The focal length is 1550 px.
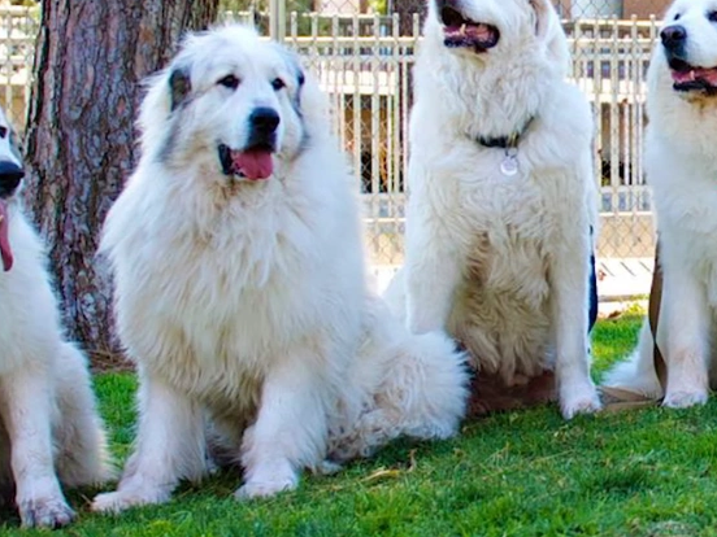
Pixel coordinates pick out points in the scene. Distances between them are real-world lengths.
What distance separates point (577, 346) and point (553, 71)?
105cm

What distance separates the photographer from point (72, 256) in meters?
7.31

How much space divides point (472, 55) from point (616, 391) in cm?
156

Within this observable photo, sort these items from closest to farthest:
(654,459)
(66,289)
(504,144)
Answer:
(654,459), (504,144), (66,289)

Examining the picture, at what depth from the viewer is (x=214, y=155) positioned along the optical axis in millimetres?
4846

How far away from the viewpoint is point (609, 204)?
11526 millimetres

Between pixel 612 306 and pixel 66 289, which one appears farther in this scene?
pixel 612 306

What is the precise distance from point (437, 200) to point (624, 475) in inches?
63.2

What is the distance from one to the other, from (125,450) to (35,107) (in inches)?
78.1

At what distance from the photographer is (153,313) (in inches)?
194

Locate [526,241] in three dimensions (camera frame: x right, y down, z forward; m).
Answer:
(0.62, -0.10, 5.73)

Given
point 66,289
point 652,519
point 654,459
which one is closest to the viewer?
point 652,519

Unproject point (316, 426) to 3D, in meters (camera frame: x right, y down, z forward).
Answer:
(-0.14, 0.52, 5.08)

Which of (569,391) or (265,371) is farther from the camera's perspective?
(569,391)

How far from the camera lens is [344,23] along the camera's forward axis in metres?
11.0

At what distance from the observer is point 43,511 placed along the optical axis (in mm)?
4631

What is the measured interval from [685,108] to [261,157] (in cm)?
183

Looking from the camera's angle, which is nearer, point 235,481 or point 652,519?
point 652,519

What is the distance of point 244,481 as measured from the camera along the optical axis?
198 inches

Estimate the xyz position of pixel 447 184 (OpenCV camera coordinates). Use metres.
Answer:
(0.33, -0.31, 5.73)

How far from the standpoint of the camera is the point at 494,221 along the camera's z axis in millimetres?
5683

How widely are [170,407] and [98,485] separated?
1.59ft

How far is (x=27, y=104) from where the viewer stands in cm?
746
